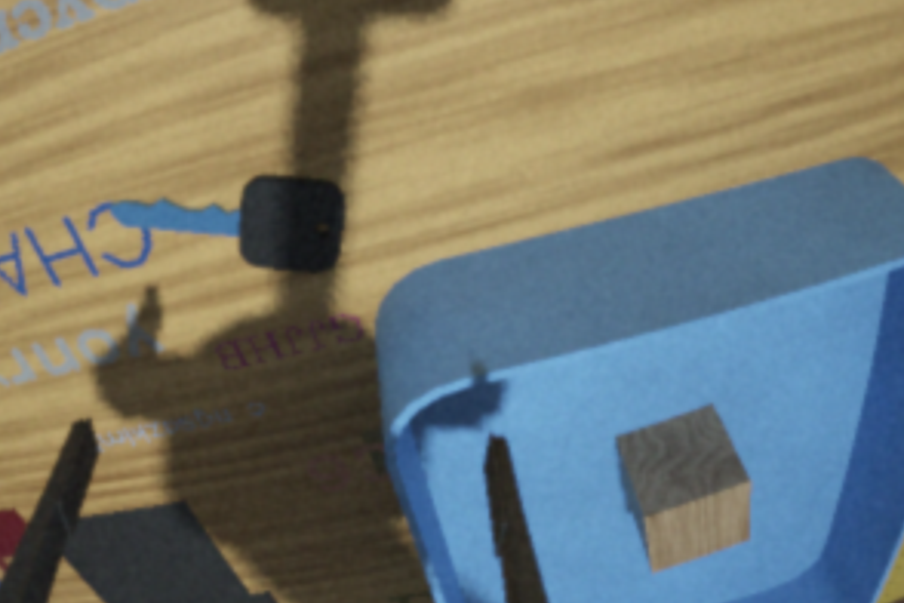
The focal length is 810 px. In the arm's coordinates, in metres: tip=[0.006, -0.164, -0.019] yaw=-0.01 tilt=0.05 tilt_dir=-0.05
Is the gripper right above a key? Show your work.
Key: pixel (259, 223)
Spot straight below the gripper: (295, 253)
Offset right in the picture: about -0.008 m
Offset up in the picture: about 0.009 m
Picture right, in the arm's axes = (cos(yaw), sin(yaw)) = (cos(-0.01), sin(-0.01)) = (1.000, -0.010)
Picture up, in the arm's axes = (-sin(yaw), cos(yaw)) = (0.010, 1.000)
Move = offset right * picture right + offset up * picture up = -0.008 * (1.000, -0.010) + 0.009 * (0.010, 1.000) = (-0.008, 0.009) m
Goal = tip + move = (0.006, -0.164) + (-0.008, 0.009) = (-0.002, -0.155) m
Length of the move = sqrt((-0.008)^2 + 0.009^2) = 0.012 m
Lined up (within 0.02 m)? 0.012 < 0.02, so yes
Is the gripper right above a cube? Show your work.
Cube: pixel (684, 487)
Spot straight below the gripper: (295, 253)
Offset right in the picture: about 0.110 m
Offset up in the picture: about -0.063 m
Picture right, in the arm's axes = (cos(yaw), sin(yaw)) = (cos(-0.01), sin(-0.01)) = (1.000, -0.010)
Picture up, in the arm's axes = (-sin(yaw), cos(yaw)) = (0.010, 1.000)
Move = offset right * picture right + offset up * picture up = 0.110 * (1.000, -0.010) + (-0.063) * (0.010, 1.000) = (0.109, -0.064) m
Goal = tip + move = (0.006, -0.164) + (0.109, -0.064) = (0.115, -0.228) m
Length of the move = sqrt(0.109^2 + (-0.064)^2) = 0.126 m
Lined up (within 0.02 m)? 0.126 >= 0.02, so no
